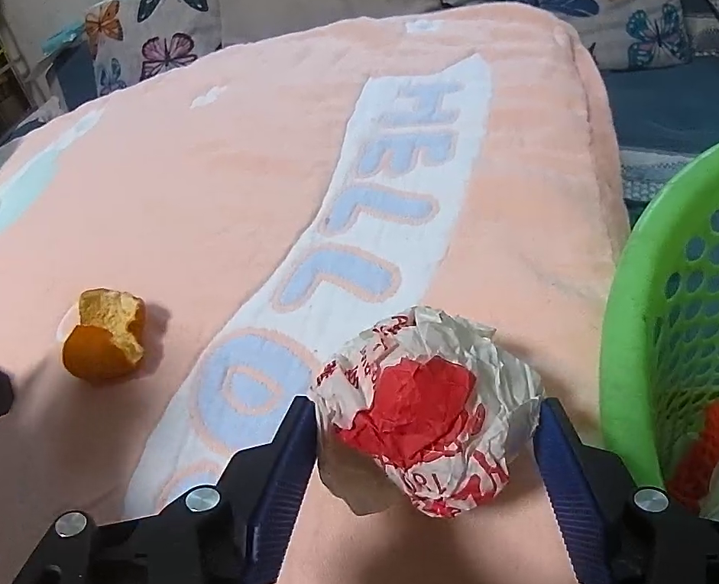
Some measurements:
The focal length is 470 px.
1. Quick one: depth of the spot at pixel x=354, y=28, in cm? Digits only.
42.9
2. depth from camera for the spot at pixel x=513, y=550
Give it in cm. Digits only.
11.2
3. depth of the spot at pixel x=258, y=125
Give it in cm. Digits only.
33.4
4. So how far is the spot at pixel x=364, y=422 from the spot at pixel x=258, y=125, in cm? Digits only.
28.5
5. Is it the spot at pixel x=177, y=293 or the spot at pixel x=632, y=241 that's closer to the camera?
spot at pixel x=632, y=241
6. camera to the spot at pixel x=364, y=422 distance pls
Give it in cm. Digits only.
10.8
